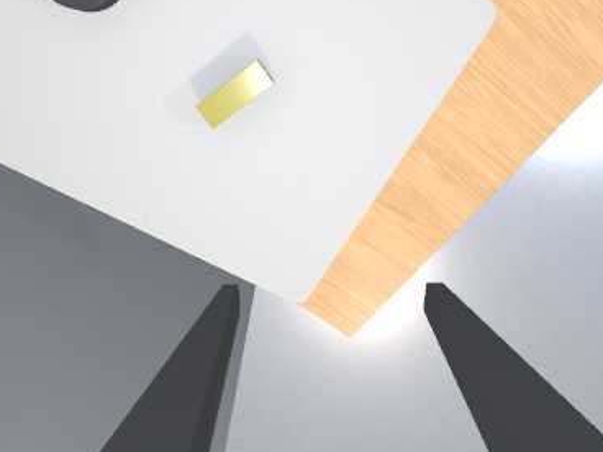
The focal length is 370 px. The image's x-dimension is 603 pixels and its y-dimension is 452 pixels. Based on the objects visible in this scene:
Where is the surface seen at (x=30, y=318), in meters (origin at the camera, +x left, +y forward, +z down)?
(0.441, 0.613, 0.149)

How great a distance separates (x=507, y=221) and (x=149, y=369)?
1.01 meters

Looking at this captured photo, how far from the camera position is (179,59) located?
37.0cm

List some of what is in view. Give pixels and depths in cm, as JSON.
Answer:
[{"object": "block", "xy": [235, 94], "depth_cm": 36.3}]

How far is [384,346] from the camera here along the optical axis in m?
1.29

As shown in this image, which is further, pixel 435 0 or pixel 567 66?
pixel 567 66

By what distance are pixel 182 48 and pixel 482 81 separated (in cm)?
31.3

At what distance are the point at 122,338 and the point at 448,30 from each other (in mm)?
708

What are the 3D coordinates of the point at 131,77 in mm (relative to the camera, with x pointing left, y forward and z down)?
(177, 377, -155)

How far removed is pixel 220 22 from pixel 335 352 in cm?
115.3

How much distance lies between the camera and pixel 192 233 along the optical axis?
1.475 ft

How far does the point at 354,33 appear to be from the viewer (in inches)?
14.29

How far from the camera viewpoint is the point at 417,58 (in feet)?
1.23

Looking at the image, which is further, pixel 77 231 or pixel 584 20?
pixel 77 231

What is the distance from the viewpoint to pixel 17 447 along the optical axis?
0.48 metres

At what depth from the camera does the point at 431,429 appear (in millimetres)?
1453

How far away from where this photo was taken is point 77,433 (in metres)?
0.54
